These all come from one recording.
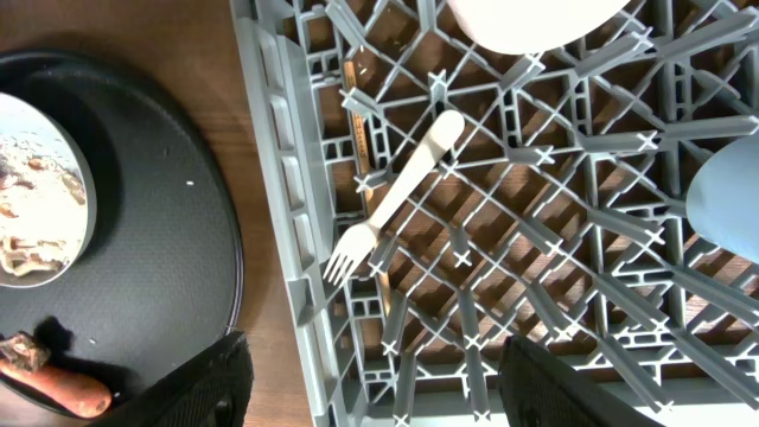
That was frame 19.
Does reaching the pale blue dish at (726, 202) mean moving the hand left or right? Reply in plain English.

From what I can see, right.

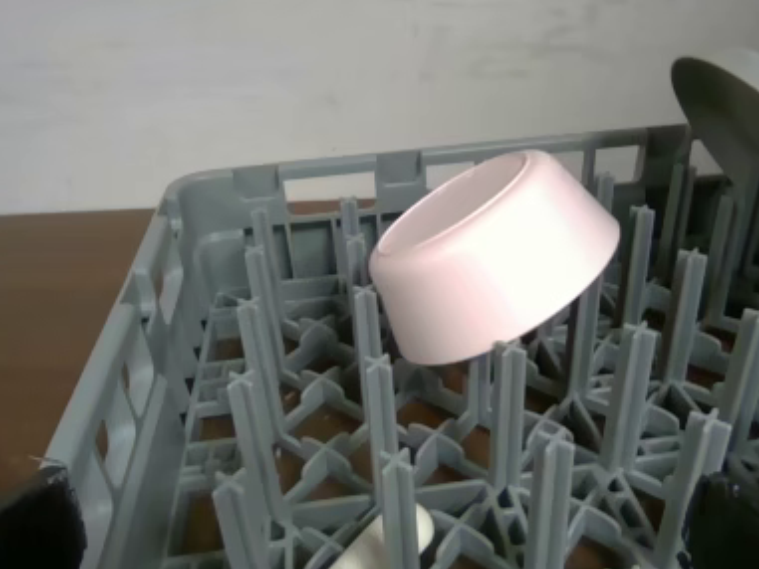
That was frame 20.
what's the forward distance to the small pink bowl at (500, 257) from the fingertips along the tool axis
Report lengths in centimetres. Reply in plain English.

Something like 17 centimetres.

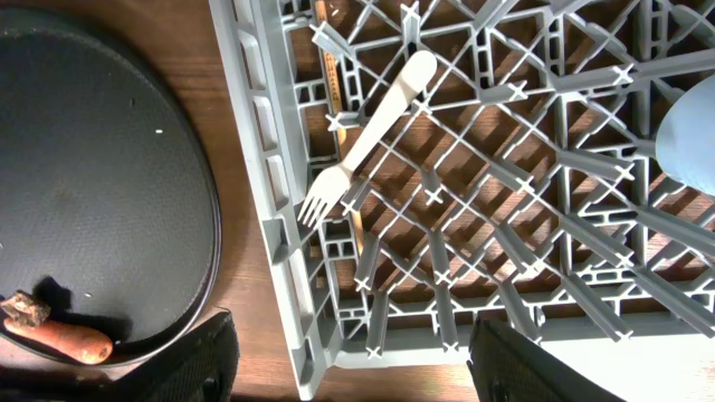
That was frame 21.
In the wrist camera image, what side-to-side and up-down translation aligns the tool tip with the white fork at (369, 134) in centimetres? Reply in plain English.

Move 1 centimetre to the right and 0 centimetres up.

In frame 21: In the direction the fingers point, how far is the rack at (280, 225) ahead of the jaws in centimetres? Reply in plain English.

15 centimetres.

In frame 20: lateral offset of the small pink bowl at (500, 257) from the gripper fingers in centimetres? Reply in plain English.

About 5 centimetres to the right, I think.

